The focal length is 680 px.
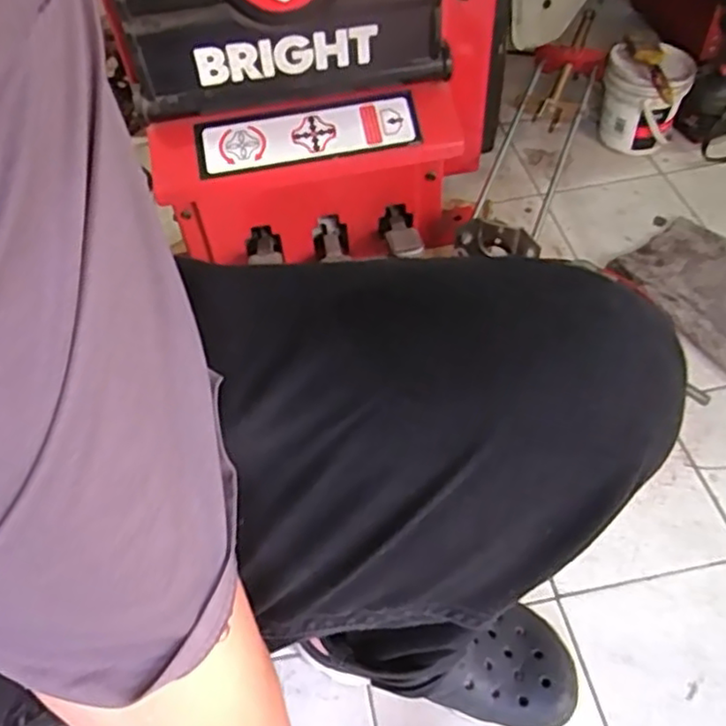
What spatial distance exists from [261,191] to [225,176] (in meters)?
0.04

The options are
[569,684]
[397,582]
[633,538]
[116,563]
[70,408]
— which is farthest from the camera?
[633,538]

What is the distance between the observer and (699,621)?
65.3cm

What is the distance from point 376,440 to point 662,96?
0.96 meters

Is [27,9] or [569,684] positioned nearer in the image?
[27,9]

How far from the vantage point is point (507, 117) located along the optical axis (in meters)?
1.18

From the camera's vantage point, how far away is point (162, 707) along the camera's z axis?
24.2 centimetres

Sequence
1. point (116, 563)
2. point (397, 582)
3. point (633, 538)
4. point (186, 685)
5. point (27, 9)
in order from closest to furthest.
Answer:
point (27, 9) < point (116, 563) < point (186, 685) < point (397, 582) < point (633, 538)

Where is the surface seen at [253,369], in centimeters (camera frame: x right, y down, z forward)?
(-4.3, 0.3, 26.2)

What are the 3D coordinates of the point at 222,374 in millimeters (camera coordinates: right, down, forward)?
(-54, 5, 260)

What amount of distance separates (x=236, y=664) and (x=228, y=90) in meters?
0.62

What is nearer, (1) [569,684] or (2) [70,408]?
(2) [70,408]

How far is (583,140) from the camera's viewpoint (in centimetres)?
114.6

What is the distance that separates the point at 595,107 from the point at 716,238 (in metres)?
0.33

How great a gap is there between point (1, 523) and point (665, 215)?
3.363 feet

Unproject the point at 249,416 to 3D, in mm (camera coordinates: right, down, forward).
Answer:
(-44, 21, 260)

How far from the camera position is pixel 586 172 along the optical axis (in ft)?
3.54

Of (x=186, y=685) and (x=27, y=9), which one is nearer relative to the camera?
(x=27, y=9)

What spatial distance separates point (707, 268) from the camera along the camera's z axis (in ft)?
3.05

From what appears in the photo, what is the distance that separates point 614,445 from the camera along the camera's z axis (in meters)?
0.26

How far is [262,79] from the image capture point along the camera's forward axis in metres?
0.71

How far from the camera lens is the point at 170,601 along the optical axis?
22.6cm

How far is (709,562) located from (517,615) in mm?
224
